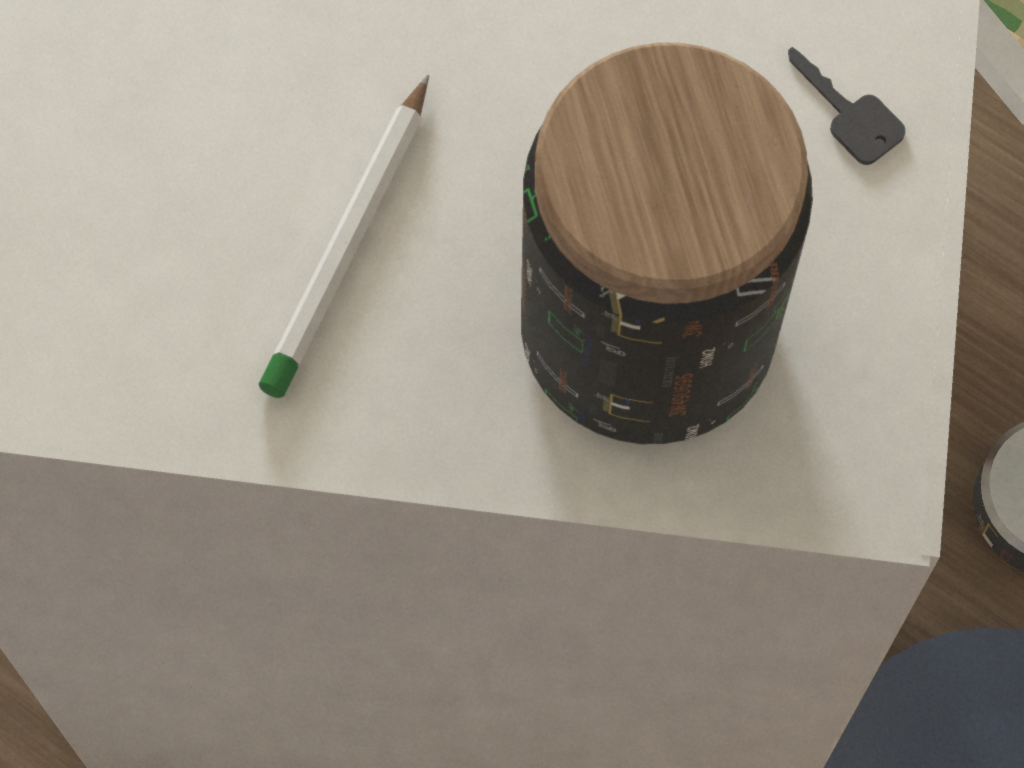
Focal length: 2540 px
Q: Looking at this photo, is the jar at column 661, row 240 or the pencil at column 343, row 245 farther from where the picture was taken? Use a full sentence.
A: Between the jar at column 661, row 240 and the pencil at column 343, row 245, the object deeper in the scene is the pencil.
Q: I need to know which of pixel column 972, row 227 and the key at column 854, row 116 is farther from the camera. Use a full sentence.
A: Of pixel column 972, row 227 and the key at column 854, row 116, the one farther from the camera is pixel column 972, row 227.
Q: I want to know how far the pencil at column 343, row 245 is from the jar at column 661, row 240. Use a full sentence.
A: distance from the pencil at column 343, row 245 to the jar at column 661, row 240 is roughly 17.0 centimetres
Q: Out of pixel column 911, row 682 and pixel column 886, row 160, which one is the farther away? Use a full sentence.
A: Of pixel column 911, row 682 and pixel column 886, row 160, the one farther from the camera is pixel column 911, row 682.
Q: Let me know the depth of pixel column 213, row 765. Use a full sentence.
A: The distance from the camera to pixel column 213, row 765 is 131.0 centimetres.
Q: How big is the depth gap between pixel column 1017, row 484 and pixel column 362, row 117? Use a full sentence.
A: Measured from the camera, pixel column 1017, row 484 sits behind pixel column 362, row 117 by 48.4 centimetres.
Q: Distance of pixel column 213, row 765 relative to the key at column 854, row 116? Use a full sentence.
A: The key at column 854, row 116 and pixel column 213, row 765 sit about 57.3 centimetres from each other.
